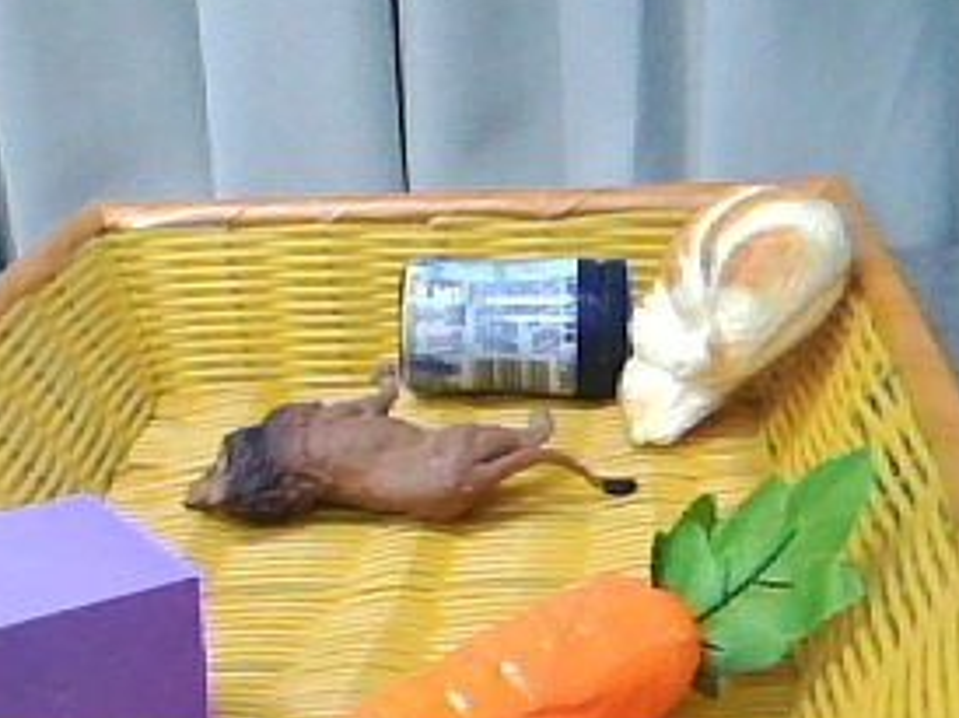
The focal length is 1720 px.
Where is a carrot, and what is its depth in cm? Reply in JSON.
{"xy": [565, 684], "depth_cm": 36.5}
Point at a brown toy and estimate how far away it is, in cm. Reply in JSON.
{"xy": [309, 457], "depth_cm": 52.9}
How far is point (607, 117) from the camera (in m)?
0.75
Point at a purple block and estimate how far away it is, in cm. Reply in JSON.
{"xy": [22, 628], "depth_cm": 33.6}
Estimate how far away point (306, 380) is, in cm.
64.7
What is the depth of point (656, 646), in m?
0.38
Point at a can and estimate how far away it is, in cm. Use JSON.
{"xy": [488, 323], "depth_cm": 60.1}
